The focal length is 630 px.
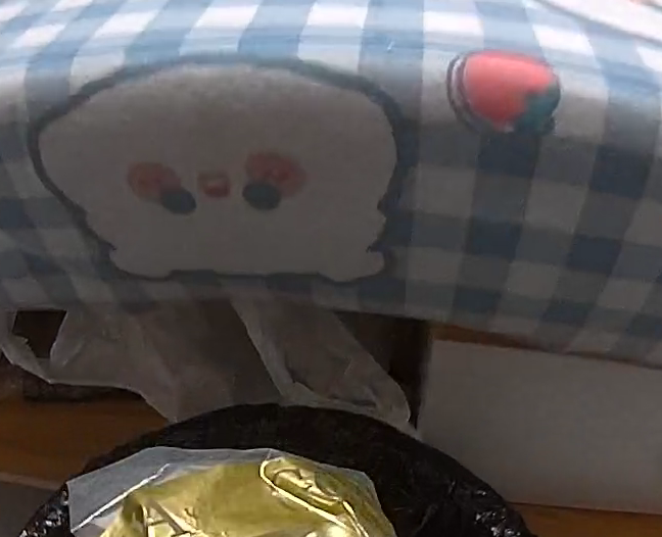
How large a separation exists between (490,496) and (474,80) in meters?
0.20

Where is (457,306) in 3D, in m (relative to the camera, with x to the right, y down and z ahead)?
(0.040, 0.011, 0.199)

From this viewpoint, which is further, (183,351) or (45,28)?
(183,351)

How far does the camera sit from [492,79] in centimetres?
14.3

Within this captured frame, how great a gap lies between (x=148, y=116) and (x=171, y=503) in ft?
0.34

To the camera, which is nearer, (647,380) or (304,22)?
(304,22)

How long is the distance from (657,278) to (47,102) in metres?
0.18

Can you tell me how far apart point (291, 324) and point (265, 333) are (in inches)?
0.60

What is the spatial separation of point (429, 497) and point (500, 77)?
211mm

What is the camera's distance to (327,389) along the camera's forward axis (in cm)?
32.7

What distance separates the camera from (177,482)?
92 mm

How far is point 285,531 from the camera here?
3.51 inches

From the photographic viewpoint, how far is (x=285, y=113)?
0.15 meters

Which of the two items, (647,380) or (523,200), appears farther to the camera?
(647,380)

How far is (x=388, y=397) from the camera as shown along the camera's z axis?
31.8 centimetres

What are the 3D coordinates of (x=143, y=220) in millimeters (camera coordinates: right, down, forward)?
(-56, -16, 186)

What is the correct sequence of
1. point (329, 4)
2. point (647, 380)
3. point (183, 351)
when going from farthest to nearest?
point (183, 351) → point (647, 380) → point (329, 4)

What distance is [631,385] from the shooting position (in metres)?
0.27

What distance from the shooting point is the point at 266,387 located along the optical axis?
33.6 cm

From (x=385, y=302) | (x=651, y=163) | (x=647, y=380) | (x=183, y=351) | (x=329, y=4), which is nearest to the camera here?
(x=651, y=163)

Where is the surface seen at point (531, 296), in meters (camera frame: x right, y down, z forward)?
(0.062, 0.007, 0.188)

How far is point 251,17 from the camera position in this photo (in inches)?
6.40

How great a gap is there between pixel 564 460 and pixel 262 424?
16.9 centimetres
